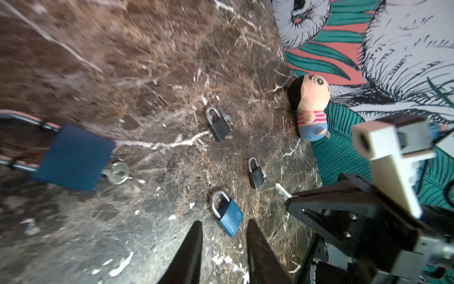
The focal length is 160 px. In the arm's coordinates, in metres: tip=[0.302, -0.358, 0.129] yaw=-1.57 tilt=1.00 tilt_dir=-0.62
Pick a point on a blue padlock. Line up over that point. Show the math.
Blue padlock: at (229, 216)
Where the gripper would land: (150, 210)
Error right in the picture ≈ 0.107 m
Error up in the picture ≈ -0.015 m
Picture right, in the arm's axes = (cos(yaw), sin(yaw)) = (cos(-1.57), sin(-1.57)) = (0.001, -1.000)
Picture up, in the arm's axes = (-sin(yaw), cos(yaw)) = (1.000, 0.001)
Move = error right × picture right + error up × picture up = 0.107 × (0.001, -1.000) + (-0.015) × (1.000, 0.001) = (-0.015, -0.107) m
Target = tip + move = (0.302, -0.358) + (-0.015, -0.107) = (0.287, -0.465) m
Length of the move = √((-0.015)² + (-0.107)²) = 0.108 m
Lined up to begin with (within 0.02 m)? 0.108 ≥ 0.02, so no
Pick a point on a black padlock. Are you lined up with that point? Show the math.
Black padlock: at (220, 127)
Where the gripper would land: (150, 210)
Error right in the picture ≈ 0.087 m
Error up in the picture ≈ 0.107 m
Picture right, in the arm's axes = (cos(yaw), sin(yaw)) = (cos(-1.57), sin(-1.57)) = (0.001, -1.000)
Picture up, in the arm's axes = (-sin(yaw), cos(yaw)) = (1.000, 0.001)
Move = error right × picture right + error up × picture up = 0.087 × (0.001, -1.000) + 0.107 × (1.000, 0.001) = (0.107, -0.087) m
Target = tip + move = (0.302, -0.358) + (0.107, -0.087) = (0.409, -0.445) m
Length of the move = √(0.107² + (-0.087)²) = 0.138 m
Lined up (within 0.02 m)? 0.138 ≥ 0.02, so no
